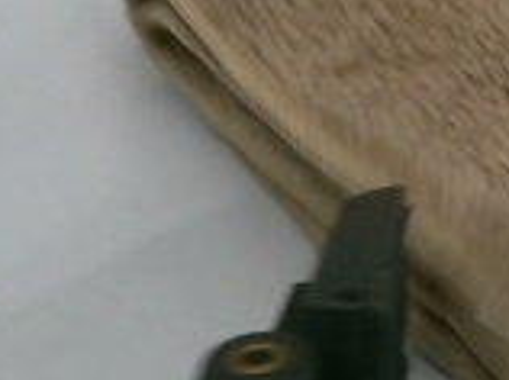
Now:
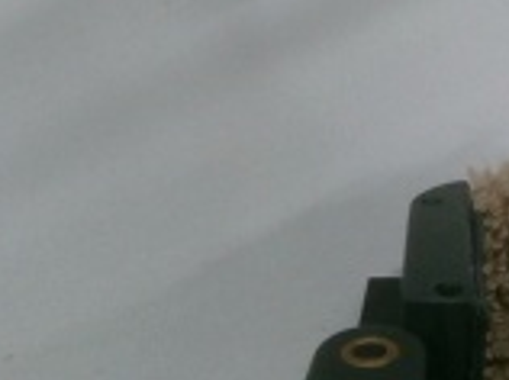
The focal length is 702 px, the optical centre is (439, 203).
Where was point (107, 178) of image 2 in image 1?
out of view
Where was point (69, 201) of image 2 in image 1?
out of view
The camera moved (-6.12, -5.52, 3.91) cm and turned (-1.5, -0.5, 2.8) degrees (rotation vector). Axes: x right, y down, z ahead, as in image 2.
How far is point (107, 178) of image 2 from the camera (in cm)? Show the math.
Match in image 1: out of view, so can't triangulate
Depth by eye ≈ 11.5 cm
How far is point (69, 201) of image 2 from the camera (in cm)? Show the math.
Match in image 1: out of view, so can't triangulate
Depth by eye ≈ 11.2 cm
